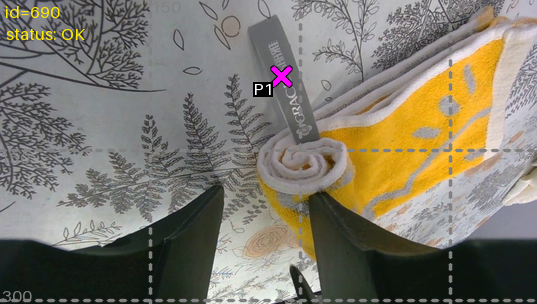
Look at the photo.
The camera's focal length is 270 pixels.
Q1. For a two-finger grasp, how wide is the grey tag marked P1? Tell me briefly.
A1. The grey tag marked P1: about 1.3 cm.

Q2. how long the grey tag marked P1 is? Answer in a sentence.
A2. I'd put the grey tag marked P1 at 5.9 cm.

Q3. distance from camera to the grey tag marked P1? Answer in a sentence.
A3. It's about 11.8 cm away.

